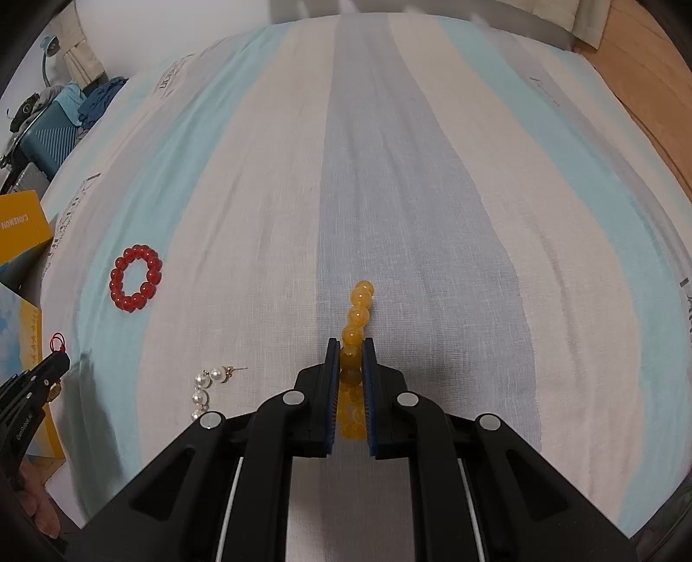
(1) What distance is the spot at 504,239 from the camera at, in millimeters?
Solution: 193 mm.
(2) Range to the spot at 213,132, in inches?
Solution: 11.6 in.
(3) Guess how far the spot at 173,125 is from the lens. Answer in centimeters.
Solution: 33.3 cm.
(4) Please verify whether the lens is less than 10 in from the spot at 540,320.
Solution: Yes.
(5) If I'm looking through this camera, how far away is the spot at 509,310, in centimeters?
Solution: 16.8 cm.
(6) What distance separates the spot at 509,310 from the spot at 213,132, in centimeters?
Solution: 40.8 cm.
